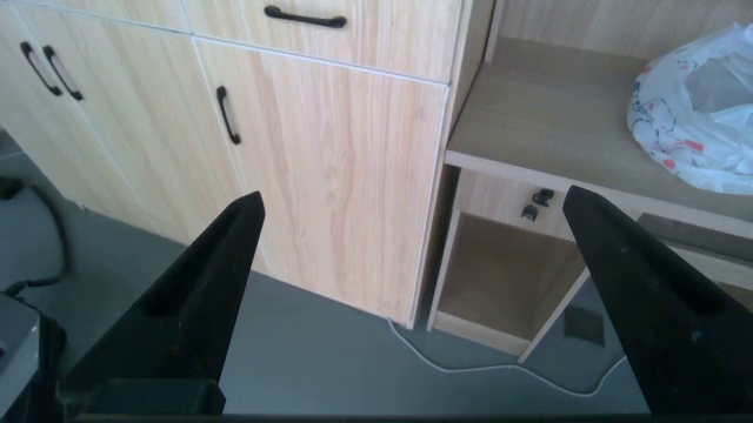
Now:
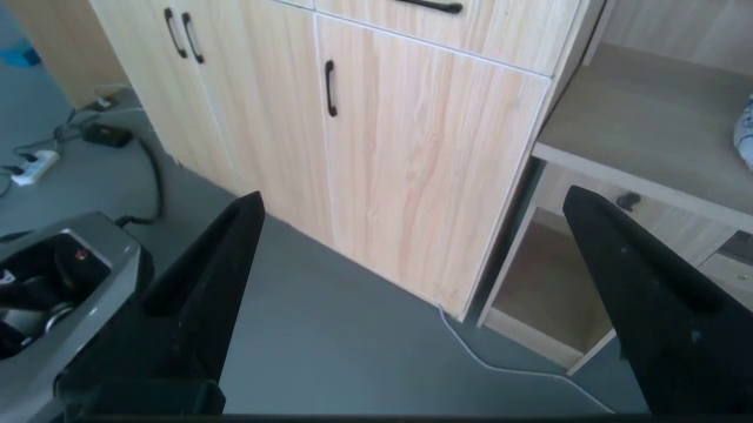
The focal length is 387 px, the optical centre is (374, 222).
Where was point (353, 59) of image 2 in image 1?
[245, 83]
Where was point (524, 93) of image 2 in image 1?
[425, 103]
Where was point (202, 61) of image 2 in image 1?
[81, 98]
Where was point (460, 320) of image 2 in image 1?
[410, 327]
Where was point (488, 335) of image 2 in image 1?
[440, 338]
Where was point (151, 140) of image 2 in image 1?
[45, 186]
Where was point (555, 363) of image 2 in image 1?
[507, 353]
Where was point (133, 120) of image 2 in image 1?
[17, 166]
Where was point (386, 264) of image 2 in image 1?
[325, 285]
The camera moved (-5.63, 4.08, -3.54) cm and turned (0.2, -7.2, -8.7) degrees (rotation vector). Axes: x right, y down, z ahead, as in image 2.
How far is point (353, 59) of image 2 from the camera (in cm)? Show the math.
Same point in image 1: (245, 83)
Lens distortion: small
With the camera's turn undone = (245, 83) rotated by (-0.2, 7.2, 8.7) degrees = (318, 75)
Shift in x = 318 − 353 = -35 px
Pixels from centre = 318 − 374 = -56 px
Depth = (focal length × move right − pixels from centre × move ahead) / shift = (387 × (-5.63) − (-56) × (-3.54)) / (-35) = (-2178.81 − 198.24) / (-35) = -2377.05 / (-35) = 67.9 cm
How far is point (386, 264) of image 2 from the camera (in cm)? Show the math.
Same point in image 1: (325, 285)
Lens distortion: small
With the camera's turn undone = (325, 285) rotated by (-0.2, 7.2, 8.7) degrees = (365, 281)
Shift in x = 365 − 386 = -21 px
Pixels from centre = 365 − 374 = -9 px
Depth = (focal length × move right − pixels from centre × move ahead) / shift = (387 × (-5.63) − (-9) × (-3.54)) / (-21) = (-2178.81 − 31.86) / (-21) = -2210.67 / (-21) = 105.3 cm
